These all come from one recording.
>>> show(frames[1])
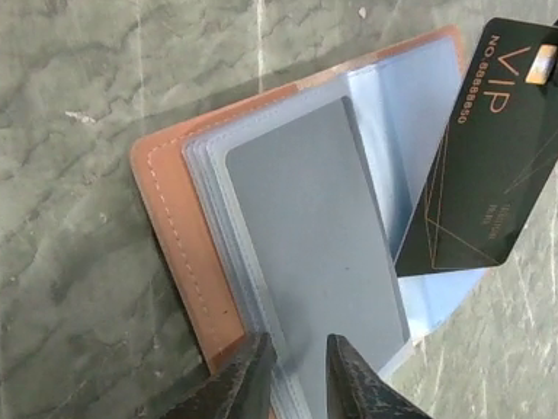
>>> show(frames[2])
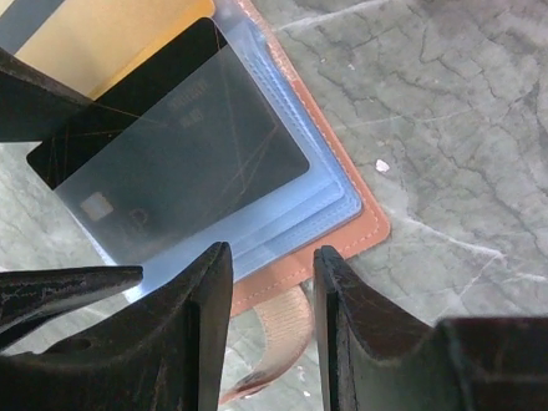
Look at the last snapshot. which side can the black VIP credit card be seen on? left
